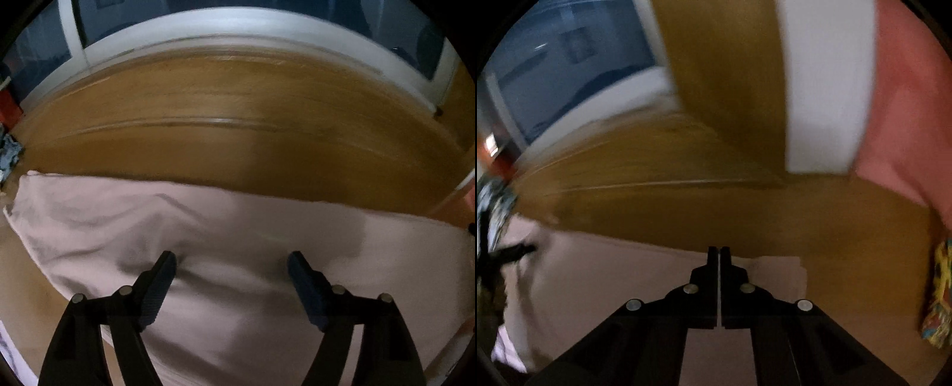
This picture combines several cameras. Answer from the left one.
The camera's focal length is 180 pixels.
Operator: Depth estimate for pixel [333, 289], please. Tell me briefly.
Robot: From where the picture was taken, pixel [333, 289] is about 0.074 m away.
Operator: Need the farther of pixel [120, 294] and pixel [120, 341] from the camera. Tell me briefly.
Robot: Between pixel [120, 294] and pixel [120, 341], the greater distance from the camera belongs to pixel [120, 294].
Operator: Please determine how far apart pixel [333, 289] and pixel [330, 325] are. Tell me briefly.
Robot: Measured in 3D, the distance from pixel [333, 289] to pixel [330, 325] is 0.024 m.
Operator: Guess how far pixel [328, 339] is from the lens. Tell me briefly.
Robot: The depth of pixel [328, 339] is 0.047 m.
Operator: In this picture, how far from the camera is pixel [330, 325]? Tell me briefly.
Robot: Pixel [330, 325] is at a depth of 0.053 m.
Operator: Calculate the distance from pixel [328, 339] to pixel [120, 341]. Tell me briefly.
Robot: Straight-line distance, pixel [328, 339] to pixel [120, 341]: 0.075 m.
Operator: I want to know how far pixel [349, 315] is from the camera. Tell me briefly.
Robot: Pixel [349, 315] lies at roughly 0.056 m from the camera.
